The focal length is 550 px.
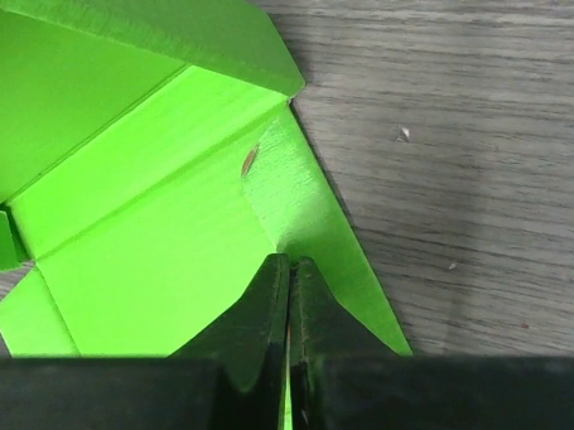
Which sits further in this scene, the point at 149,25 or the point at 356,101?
the point at 356,101

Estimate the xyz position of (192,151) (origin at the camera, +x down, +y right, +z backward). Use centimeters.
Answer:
(-1.8, -2.7, -15.4)

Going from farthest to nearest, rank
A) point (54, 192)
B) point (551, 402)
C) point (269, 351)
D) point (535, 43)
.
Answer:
point (54, 192)
point (535, 43)
point (269, 351)
point (551, 402)

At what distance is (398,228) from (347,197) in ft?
0.051

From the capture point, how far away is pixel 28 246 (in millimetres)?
189

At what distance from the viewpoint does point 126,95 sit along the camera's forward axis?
0.486 ft

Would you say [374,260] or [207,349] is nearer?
[207,349]

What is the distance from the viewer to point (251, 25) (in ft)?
0.411

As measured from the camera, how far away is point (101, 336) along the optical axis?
18.7cm

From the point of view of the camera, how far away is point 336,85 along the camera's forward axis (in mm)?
140

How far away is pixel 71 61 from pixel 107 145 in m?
0.047

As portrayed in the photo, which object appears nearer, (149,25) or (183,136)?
(149,25)

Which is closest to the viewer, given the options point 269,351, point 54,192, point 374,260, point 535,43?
point 269,351

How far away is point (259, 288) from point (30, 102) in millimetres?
70

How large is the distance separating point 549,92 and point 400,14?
0.039 metres

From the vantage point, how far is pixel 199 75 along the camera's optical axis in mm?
147

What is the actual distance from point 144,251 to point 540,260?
113 millimetres

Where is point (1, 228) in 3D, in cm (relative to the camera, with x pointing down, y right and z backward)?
(0.5, -9.4, -18.2)

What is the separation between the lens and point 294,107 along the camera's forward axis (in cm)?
14.6

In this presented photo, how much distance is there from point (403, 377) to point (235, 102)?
121mm

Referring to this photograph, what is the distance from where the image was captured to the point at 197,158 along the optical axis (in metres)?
0.154

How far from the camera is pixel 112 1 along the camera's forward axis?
0.087 meters

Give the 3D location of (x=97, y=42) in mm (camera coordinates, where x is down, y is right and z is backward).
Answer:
(-37, -41, -117)
